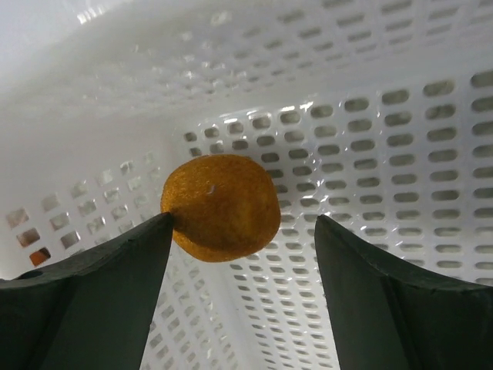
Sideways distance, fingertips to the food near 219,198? That's 1.0 cm to the left.
